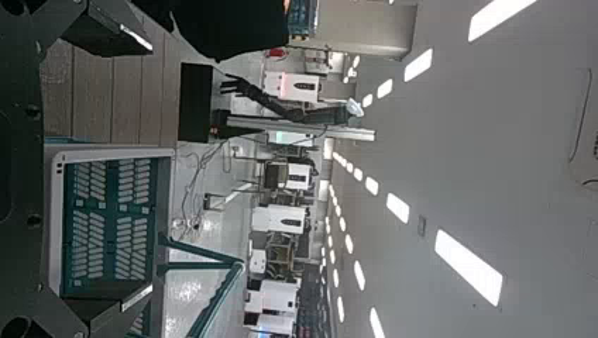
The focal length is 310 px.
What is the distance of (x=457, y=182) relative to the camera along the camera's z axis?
3299 millimetres

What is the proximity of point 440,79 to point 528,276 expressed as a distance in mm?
2633

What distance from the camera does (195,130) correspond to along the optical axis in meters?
2.230

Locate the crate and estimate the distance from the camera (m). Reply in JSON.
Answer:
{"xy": [113, 211], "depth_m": 0.426}

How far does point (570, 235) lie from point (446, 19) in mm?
3153

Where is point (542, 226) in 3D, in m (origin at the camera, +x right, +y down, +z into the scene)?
(1.683, 0.374, 2.117)

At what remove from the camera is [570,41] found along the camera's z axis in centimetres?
206.2

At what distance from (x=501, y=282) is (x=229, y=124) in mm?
2494

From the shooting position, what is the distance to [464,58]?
11.214 feet

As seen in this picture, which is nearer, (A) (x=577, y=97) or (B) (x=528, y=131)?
(A) (x=577, y=97)

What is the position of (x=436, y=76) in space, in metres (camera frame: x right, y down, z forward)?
(1.806, -1.284, 4.061)

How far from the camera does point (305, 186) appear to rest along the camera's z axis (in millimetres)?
6222

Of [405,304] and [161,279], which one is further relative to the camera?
[405,304]

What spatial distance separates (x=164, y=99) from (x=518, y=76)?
2.870 meters

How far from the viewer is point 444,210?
350.4 cm

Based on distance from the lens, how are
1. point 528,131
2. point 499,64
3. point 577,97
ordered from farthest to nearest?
point 499,64 > point 528,131 > point 577,97

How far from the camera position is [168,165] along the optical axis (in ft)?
1.359

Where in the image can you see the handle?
(224, 289)

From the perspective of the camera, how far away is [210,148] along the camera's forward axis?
3348 mm
